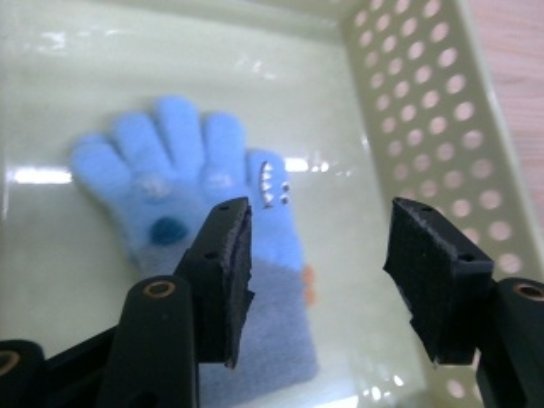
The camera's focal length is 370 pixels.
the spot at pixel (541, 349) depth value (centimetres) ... 5.1
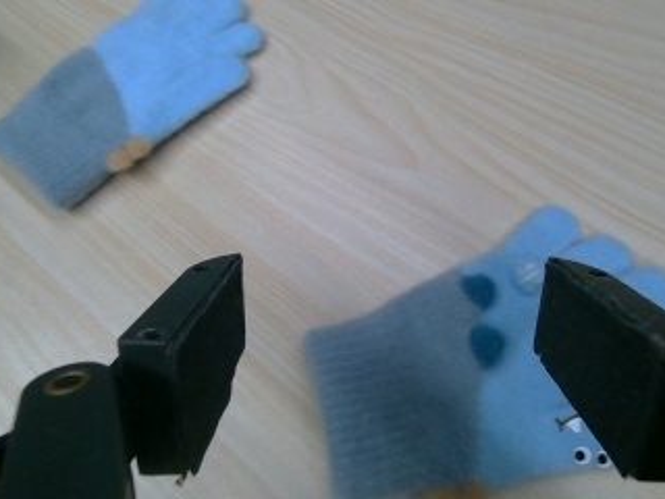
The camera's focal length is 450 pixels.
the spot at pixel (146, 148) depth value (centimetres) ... 19.6
